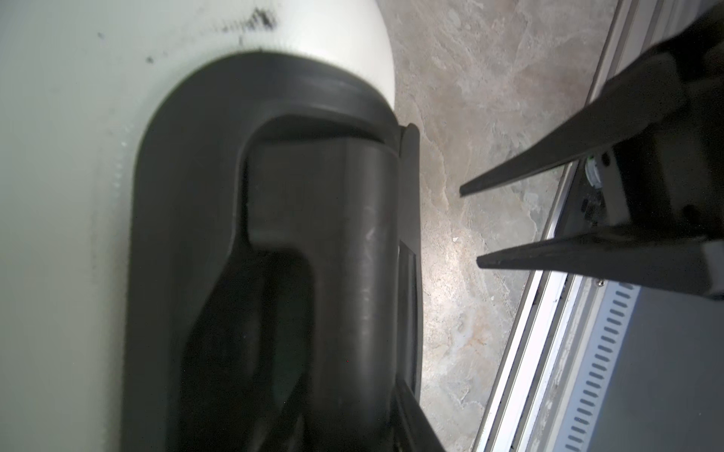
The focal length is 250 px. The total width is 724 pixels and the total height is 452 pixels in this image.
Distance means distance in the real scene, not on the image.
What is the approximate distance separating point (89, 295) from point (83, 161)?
0.115ft

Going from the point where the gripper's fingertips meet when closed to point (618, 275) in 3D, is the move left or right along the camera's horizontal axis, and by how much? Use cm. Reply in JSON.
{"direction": "right", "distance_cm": 10.3}

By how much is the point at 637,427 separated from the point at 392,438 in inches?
17.83

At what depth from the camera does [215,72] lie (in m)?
0.071

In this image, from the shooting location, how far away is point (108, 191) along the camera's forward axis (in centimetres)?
7.1

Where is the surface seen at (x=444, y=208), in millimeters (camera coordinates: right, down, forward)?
(110, -26, 314)

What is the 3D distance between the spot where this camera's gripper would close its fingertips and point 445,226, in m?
0.251

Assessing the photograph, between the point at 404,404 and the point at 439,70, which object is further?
the point at 439,70

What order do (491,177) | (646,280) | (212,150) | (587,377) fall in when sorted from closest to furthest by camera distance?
1. (212,150)
2. (646,280)
3. (491,177)
4. (587,377)

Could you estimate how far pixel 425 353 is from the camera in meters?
0.311

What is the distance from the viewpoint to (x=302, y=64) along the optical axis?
0.236 feet

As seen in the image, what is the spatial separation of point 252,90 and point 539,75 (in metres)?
0.391

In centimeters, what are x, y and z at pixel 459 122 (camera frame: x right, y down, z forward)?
(13.0, -12.6, 31.5)

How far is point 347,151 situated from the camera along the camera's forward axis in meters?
0.068

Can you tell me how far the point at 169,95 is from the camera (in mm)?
72

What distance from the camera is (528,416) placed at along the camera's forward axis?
12.22 inches

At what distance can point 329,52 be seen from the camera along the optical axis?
0.245 ft

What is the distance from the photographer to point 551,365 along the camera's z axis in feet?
1.025

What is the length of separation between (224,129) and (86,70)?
41 mm

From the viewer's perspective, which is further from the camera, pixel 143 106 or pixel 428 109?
pixel 428 109

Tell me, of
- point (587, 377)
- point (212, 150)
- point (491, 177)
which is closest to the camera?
point (212, 150)

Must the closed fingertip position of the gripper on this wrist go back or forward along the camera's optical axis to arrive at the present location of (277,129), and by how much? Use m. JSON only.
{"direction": "back", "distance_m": 0.022}

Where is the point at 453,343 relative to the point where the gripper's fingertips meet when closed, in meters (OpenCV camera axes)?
(0.121, 0.080, 0.218)

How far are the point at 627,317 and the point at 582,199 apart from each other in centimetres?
14.8

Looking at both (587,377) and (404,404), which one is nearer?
(404,404)

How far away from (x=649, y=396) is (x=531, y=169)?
0.408 metres

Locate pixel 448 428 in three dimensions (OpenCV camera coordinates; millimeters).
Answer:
(115, 229, 313)
